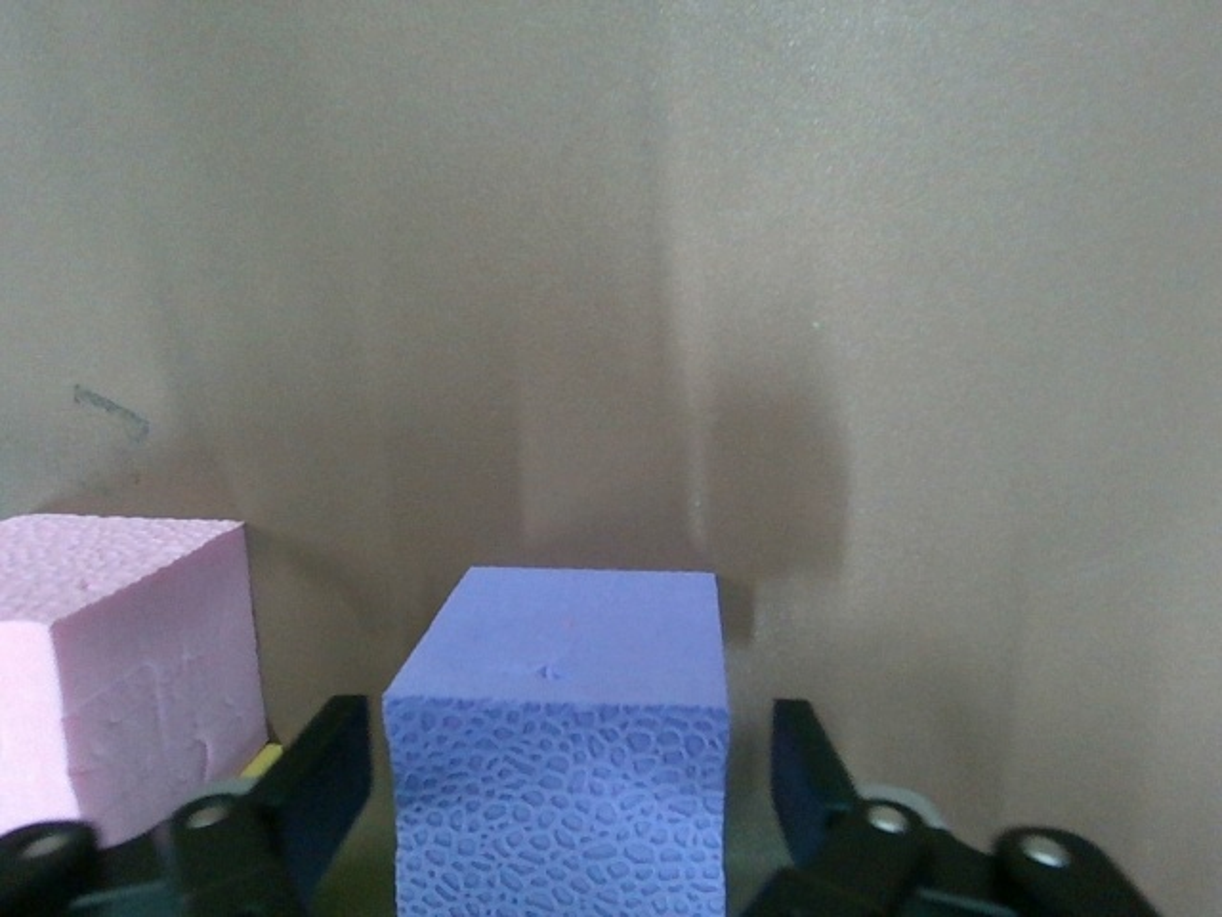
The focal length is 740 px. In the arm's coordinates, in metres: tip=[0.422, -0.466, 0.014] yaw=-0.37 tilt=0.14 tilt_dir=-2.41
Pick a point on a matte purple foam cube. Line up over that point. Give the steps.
Matte purple foam cube: pixel (558, 767)
Spot straight below the gripper: (570, 746)
Error right in the picture ≈ 0.003 m
Error up in the picture ≈ 0.020 m (as if seen from straight overhead; perspective puts the point's pixel below the landing spot)
Picture right, in the arm's axes = (cos(yaw), sin(yaw)) = (cos(-0.37), sin(-0.37)) = (0.932, -0.362)
Picture up, in the arm's axes = (-sin(yaw), cos(yaw)) = (0.362, 0.932)
Move = error right × picture right + error up × picture up = 0.003 × (0.932, -0.362) + 0.020 × (0.362, 0.932) = (0.010, 0.018) m
Goal = tip + move = (0.422, -0.466) + (0.010, 0.018) = (0.432, -0.448) m
Distance to move = √(0.010² + 0.018²) = 0.021 m
Lined up before the move (within 0.02 m)? 0.021 ≥ 0.02, so no
